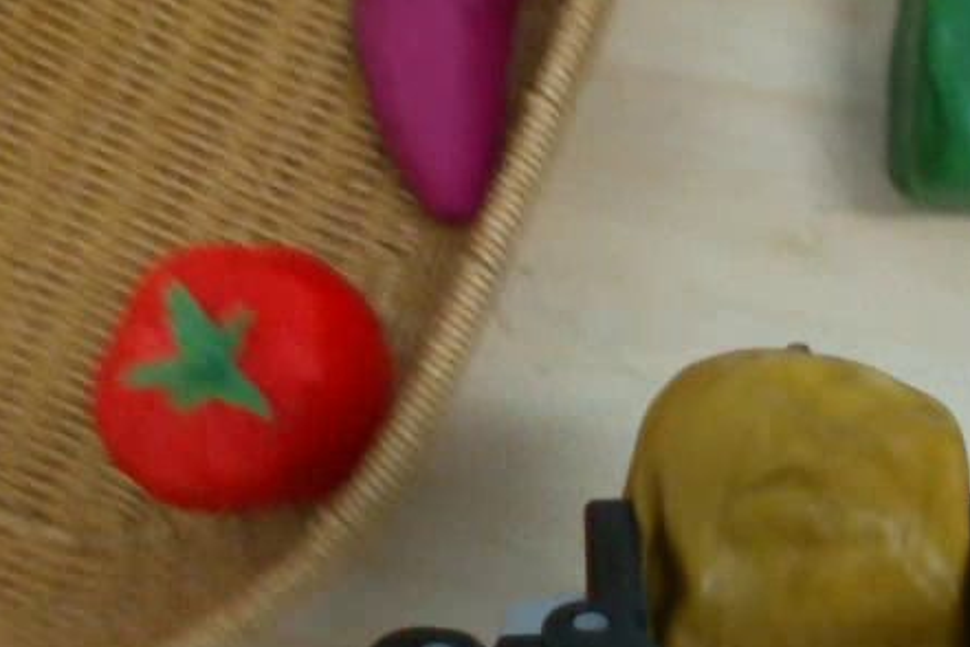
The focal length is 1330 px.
Question: Can I get the width of the tomato at pixel [247, 373]? [m] A rough figure will do. Number only.
Answer: 0.08

Question: distance camera the potato-shaped toy vegetable at pixel [799, 491]
[m] A rough figure will do. Number only.
Answer: 0.18

